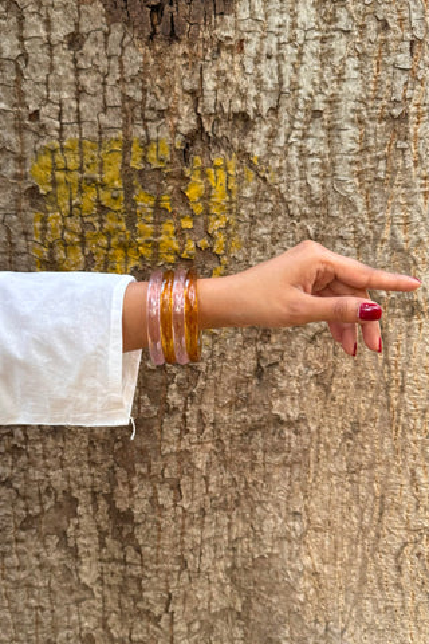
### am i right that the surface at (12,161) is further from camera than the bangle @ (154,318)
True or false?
true

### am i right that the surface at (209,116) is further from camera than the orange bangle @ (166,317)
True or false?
true

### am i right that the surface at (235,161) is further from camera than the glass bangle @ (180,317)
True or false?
true

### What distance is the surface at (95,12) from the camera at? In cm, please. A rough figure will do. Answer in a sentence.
From the viewpoint of this photo, the surface at (95,12) is 90 cm away.

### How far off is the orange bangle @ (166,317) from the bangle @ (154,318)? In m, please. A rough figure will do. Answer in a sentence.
A straight line from the bangle @ (154,318) to the orange bangle @ (166,317) would be 0.01 m long.

